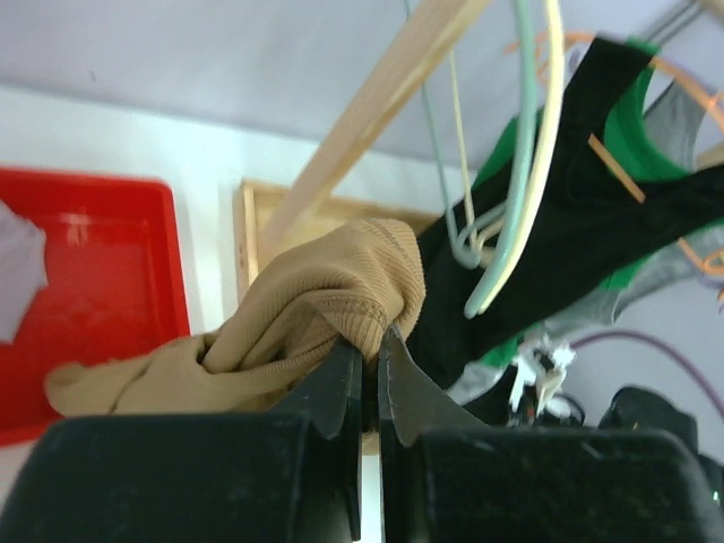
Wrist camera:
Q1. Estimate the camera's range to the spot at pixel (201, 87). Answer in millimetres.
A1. The spot at pixel (201, 87) sits about 698 millimeters away.

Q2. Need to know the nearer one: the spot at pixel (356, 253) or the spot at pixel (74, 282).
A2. Should be the spot at pixel (356, 253).

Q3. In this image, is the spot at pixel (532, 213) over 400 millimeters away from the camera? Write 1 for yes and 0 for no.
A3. 0

